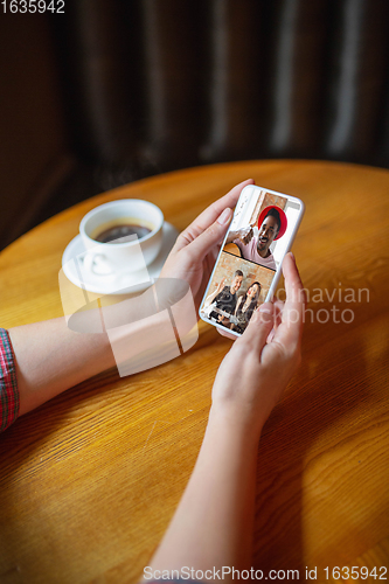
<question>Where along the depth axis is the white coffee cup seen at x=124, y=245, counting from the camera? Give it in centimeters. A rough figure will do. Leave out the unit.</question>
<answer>60</answer>
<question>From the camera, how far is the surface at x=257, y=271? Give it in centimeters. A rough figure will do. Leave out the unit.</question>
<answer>60</answer>
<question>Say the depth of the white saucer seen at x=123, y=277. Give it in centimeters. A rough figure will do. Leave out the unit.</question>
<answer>64</answer>
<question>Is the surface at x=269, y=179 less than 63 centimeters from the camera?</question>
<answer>nope</answer>
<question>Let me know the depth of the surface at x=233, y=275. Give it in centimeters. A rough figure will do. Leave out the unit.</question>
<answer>61</answer>
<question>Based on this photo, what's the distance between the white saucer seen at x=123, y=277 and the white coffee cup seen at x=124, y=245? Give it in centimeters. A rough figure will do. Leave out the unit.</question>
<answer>5</answer>
